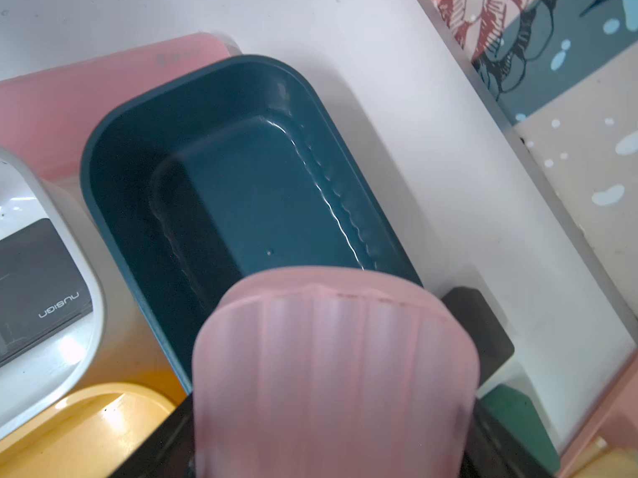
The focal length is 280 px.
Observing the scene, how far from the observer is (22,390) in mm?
210

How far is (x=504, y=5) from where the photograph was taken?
0.964ft

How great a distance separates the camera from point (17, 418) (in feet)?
0.507

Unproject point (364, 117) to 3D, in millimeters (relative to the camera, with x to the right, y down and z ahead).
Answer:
(47, -114, 281)

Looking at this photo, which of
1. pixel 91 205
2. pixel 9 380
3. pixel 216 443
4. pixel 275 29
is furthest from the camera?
pixel 275 29

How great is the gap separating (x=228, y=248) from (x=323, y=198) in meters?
0.092

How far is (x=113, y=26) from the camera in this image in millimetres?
255

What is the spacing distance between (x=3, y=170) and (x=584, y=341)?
516 mm

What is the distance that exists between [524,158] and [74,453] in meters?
0.474

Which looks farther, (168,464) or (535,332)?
(535,332)

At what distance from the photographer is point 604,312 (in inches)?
11.73

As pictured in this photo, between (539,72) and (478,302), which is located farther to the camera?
(539,72)

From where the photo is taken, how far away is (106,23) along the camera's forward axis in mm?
255

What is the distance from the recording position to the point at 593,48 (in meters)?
0.258

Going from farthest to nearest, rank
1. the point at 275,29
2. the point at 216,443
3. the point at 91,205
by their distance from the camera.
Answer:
the point at 275,29 → the point at 91,205 → the point at 216,443

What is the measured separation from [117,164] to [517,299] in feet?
1.219

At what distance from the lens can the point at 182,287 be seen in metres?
0.225

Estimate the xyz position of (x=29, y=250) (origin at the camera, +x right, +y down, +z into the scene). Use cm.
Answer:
(-20.3, 0.8, 20.1)

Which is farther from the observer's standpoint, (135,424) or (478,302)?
(478,302)

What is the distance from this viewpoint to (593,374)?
288 mm

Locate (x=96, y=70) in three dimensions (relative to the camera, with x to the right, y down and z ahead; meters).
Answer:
(-0.186, -0.131, 0.237)

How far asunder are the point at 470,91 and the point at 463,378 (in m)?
0.324

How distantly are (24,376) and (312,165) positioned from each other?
26.5cm
